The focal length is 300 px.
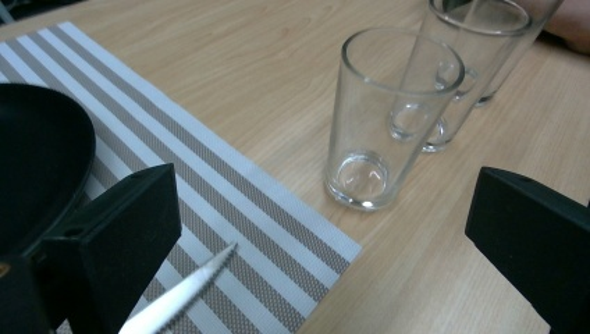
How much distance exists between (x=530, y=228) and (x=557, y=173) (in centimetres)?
25.0

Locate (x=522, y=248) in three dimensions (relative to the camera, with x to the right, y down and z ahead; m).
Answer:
(0.055, 0.019, 0.072)

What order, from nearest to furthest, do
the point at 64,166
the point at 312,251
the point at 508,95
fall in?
1. the point at 312,251
2. the point at 64,166
3. the point at 508,95

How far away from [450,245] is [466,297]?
0.034 m

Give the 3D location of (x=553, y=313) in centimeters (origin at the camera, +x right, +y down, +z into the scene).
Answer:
(5.7, 3.2, 6.6)

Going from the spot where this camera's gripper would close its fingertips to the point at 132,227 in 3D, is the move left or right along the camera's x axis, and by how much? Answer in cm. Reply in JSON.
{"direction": "left", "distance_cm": 4.6}

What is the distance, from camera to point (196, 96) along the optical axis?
0.299 m

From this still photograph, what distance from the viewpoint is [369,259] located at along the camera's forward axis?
7.98 inches

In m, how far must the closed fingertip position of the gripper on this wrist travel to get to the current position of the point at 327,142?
0.158

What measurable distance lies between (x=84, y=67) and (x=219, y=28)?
0.523 ft

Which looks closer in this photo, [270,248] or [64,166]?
[270,248]

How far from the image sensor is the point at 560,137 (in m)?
0.281

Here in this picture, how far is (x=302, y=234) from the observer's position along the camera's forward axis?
212 millimetres

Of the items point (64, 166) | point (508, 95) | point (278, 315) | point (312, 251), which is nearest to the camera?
point (278, 315)

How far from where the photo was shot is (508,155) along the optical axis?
0.871 ft

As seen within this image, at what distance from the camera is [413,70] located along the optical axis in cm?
18.6

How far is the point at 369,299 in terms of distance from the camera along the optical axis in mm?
187

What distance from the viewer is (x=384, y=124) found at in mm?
153

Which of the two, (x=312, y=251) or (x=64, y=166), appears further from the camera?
(x=64, y=166)

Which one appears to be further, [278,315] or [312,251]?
[312,251]

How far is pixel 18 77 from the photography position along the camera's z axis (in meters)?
0.310

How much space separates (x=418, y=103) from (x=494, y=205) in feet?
0.238

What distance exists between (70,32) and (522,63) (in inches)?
21.57

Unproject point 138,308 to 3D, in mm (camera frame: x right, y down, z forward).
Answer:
(-93, 84, 178)

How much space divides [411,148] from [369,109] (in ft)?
0.122

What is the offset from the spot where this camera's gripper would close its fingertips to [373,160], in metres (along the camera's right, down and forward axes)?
(0.036, -0.011, 0.062)

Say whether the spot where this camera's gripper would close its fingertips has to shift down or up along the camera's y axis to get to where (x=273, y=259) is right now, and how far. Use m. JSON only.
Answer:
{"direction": "down", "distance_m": 0.053}
